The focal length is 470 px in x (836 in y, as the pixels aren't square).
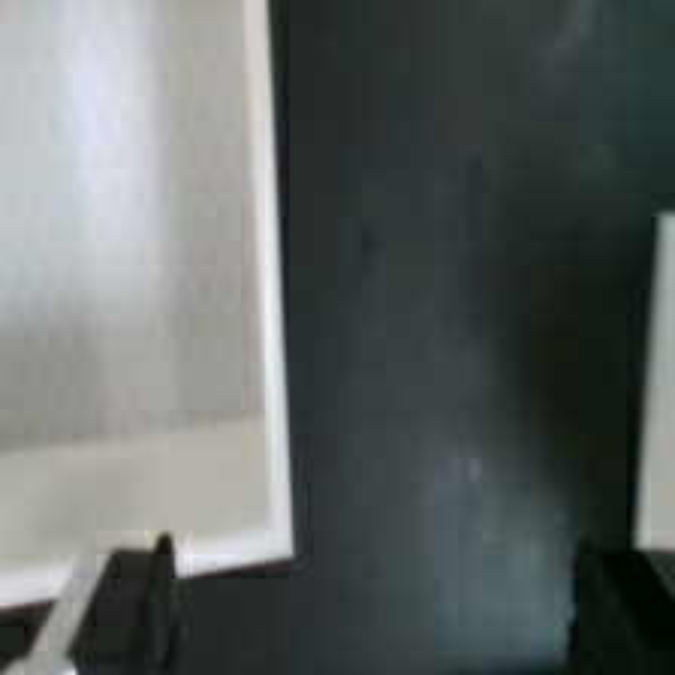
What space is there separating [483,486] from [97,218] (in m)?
0.145

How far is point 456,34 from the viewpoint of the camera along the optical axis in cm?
15.8

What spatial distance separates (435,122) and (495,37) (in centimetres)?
2.5

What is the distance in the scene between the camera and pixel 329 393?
0.168 m

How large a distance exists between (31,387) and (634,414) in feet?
0.714

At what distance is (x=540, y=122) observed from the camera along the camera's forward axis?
0.166m

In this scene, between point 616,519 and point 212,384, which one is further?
point 616,519

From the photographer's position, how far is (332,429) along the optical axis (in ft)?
0.558

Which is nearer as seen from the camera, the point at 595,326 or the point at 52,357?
the point at 52,357

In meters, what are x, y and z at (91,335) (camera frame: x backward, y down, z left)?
(-0.151, 0.001, 0.079)

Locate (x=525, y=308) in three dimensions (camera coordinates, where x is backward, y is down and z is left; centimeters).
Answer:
(-17.6, -0.5, -6.8)

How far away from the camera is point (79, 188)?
14.4 cm

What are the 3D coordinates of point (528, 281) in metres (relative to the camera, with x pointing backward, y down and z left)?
(-0.174, -0.010, -0.068)

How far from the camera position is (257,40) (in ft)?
0.482

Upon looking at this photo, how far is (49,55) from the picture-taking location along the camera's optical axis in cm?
13.8

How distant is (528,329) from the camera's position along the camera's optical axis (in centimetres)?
17.7

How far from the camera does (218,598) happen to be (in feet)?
0.565

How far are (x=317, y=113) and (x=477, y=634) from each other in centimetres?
13.2

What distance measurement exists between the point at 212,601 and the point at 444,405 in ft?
0.306

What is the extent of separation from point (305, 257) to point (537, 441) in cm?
9.9
